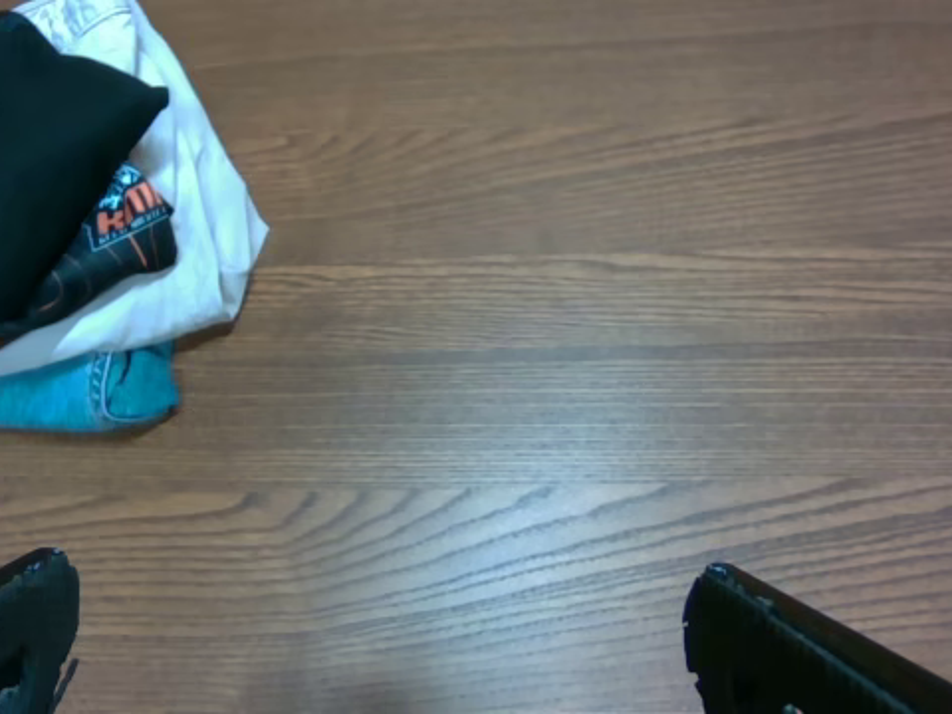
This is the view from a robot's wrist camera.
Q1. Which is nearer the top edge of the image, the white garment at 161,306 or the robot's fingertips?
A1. the white garment at 161,306

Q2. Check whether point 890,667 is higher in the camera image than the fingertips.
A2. no

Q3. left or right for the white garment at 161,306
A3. left

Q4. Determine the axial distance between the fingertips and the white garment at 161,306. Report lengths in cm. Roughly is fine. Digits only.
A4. 30

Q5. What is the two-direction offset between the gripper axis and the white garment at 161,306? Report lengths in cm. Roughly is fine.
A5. left by 14 and down by 7

